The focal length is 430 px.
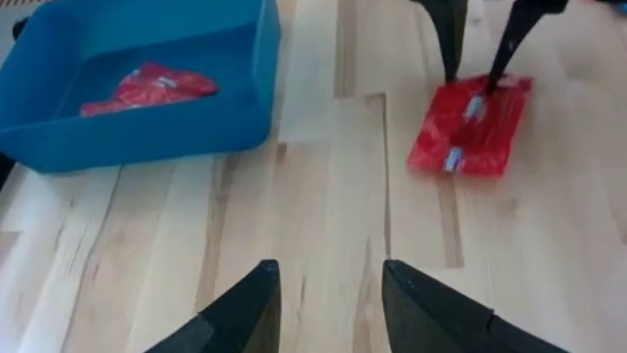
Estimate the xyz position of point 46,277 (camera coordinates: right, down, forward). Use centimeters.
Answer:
(-21.0, 8.0, 32.4)

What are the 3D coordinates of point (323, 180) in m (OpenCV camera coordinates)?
(0.007, 0.003, 0.322)

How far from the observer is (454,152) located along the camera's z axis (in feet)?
1.01

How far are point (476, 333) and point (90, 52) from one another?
0.53 metres

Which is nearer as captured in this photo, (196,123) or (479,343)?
(479,343)

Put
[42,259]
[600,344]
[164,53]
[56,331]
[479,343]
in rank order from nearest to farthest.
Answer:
[479,343] → [600,344] → [56,331] → [42,259] → [164,53]

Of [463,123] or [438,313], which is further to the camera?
[463,123]

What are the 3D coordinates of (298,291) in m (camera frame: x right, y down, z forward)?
(-0.010, 0.074, 0.276)

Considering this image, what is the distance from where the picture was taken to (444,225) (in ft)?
0.93

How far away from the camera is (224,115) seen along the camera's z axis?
1.048ft

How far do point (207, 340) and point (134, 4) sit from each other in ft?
1.52

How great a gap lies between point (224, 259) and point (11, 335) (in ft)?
0.56

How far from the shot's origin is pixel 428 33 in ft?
1.28

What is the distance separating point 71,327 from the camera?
294mm

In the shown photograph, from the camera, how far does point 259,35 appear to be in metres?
0.33

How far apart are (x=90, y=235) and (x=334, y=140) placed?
0.21 metres

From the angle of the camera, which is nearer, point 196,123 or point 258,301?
point 258,301

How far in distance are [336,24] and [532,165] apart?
227mm

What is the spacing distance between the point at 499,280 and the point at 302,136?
179 mm

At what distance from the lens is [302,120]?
1.185ft

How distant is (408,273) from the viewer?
0.316 ft

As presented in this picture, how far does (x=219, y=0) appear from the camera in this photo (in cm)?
43.6

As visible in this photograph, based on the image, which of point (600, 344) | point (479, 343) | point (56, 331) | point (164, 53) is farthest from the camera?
point (164, 53)
